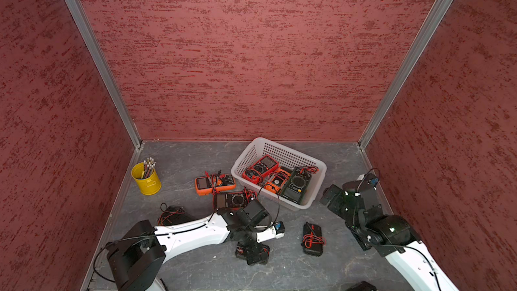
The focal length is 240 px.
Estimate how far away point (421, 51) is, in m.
0.878
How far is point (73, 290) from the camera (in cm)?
80.7
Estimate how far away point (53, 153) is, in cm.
70.6
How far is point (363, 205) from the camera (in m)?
0.533
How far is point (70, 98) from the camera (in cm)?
77.9
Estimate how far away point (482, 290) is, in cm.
65.7
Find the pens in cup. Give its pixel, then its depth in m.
(149, 163), 0.912 m
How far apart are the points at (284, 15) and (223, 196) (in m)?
0.704
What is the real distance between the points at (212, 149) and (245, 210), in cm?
59.5
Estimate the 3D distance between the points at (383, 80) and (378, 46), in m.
0.165
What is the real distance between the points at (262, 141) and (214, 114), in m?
0.265
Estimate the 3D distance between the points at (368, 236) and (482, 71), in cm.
59.0
